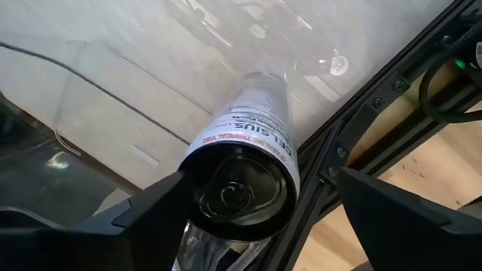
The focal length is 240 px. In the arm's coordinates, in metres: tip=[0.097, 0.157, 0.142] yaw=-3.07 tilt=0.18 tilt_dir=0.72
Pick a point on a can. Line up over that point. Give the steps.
Can: at (239, 161)
Spot straight below the gripper: (269, 177)
Offset right in the picture ≈ -0.013 m
Offset up in the picture ≈ 0.008 m
Picture right, in the arm's axes = (cos(yaw), sin(yaw)) = (cos(-3.07), sin(-3.07)) = (-0.997, -0.072)
Picture up, in the arm's axes = (-sin(yaw), cos(yaw)) = (0.072, -0.997)
Move = offset right × picture right + offset up × picture up = -0.013 × (-0.997, -0.072) + 0.008 × (0.072, -0.997) = (0.014, -0.007) m
New position = tip + move = (0.097, 0.157) + (0.014, -0.007) = (0.111, 0.150) m
Distance to move = √(0.014² + (-0.007)²) = 0.016 m
Lined up before moving (within 0.02 m)? 0.016 < 0.02, so yes
